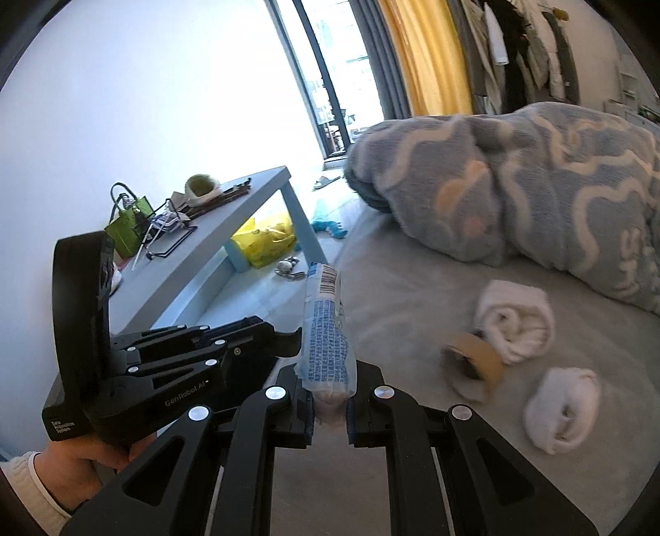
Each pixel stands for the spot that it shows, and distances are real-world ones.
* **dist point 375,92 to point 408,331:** 224.0 cm
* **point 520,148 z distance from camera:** 18.4 cm
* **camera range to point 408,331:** 20.9 cm
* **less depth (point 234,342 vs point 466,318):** point 234,342
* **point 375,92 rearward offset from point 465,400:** 155.9 cm
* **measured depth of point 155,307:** 41.0 cm
